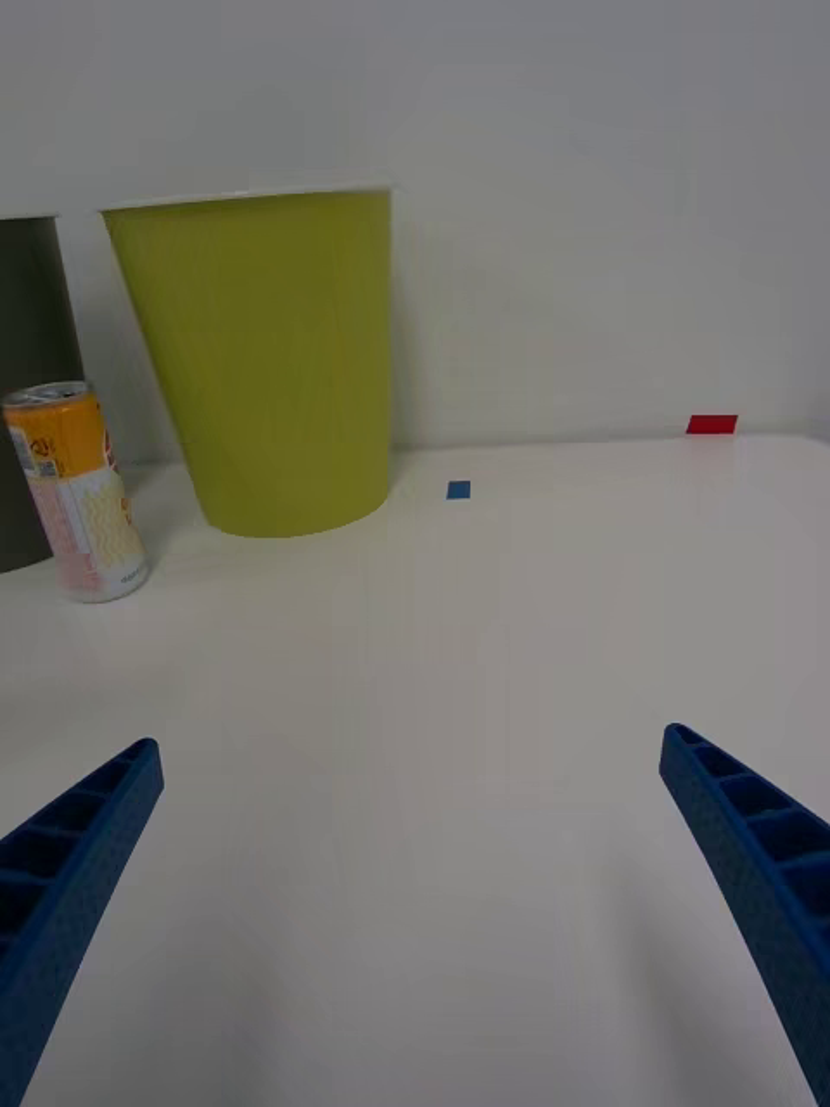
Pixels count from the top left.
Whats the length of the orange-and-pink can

14.0 cm

